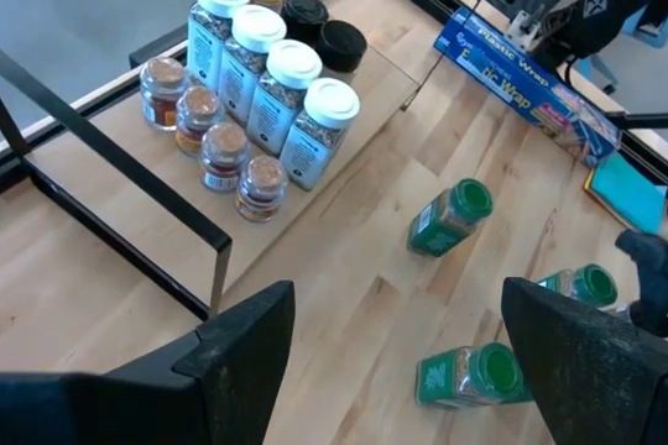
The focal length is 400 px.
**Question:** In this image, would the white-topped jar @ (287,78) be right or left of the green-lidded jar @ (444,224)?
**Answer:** left

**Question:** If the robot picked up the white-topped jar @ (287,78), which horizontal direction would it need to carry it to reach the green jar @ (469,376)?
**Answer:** right

